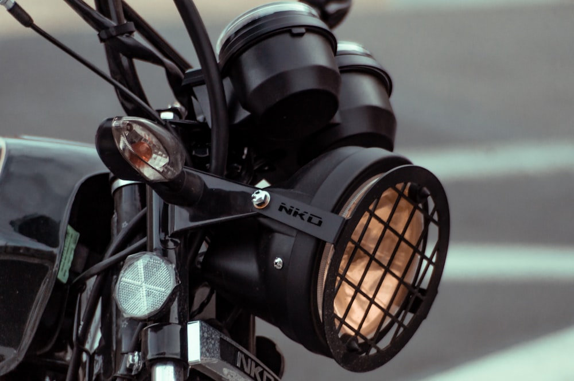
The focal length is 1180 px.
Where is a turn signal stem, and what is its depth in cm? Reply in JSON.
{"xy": [181, 189], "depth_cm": 100.8}
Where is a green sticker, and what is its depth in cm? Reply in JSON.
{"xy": [68, 253], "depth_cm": 115.8}
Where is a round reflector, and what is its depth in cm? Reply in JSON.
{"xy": [144, 285], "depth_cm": 101.8}
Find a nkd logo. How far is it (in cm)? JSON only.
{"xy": [301, 214], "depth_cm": 102.3}
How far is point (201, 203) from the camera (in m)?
1.035
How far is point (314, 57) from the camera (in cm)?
108.4
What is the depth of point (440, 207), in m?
1.107
